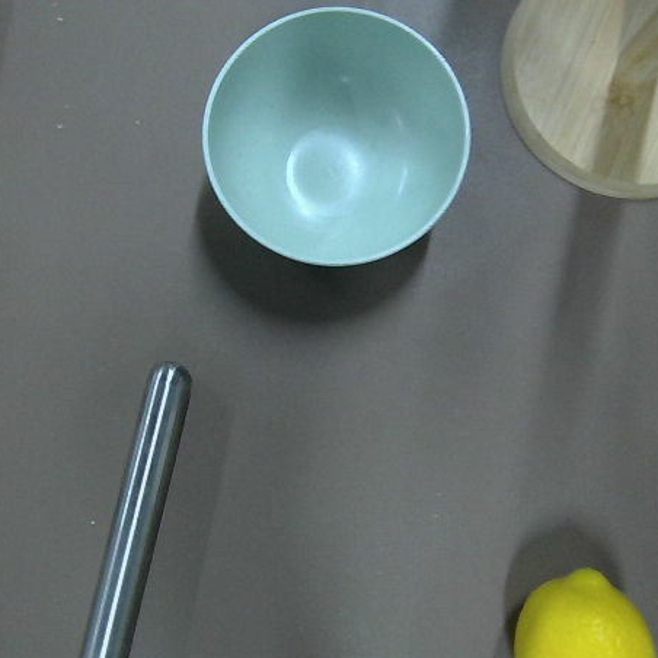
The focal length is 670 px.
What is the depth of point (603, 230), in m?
0.39
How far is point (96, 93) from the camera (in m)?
0.41
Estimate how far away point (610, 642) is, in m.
0.31
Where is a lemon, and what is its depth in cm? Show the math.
Position in the image: (583, 644)
Edge pixels: (516, 633), (649, 633)
Size in the image = 649 - 516 = 133 px
Real size ~ 6.0 cm
Distance = focal length * real size / size in the image = 670 * 6.0 / 133 = 30.2 cm
